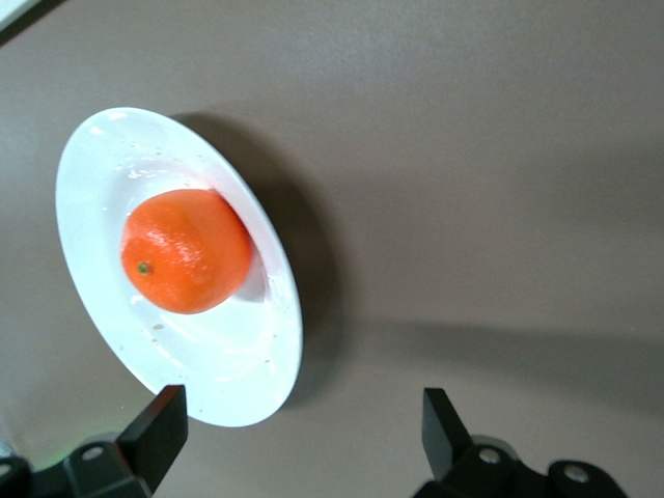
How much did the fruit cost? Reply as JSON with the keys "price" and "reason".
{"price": null, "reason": "The price can't be told from the photo."}
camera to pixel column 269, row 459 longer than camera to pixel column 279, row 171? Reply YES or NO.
YES
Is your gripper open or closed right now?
My gripper is open, with a wide gap between its two fingers.
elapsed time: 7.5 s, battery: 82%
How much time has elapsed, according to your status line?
7.5 s
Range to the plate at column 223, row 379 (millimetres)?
about 298 millimeters
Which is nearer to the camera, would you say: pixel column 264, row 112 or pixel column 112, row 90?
pixel column 264, row 112
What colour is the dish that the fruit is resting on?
White
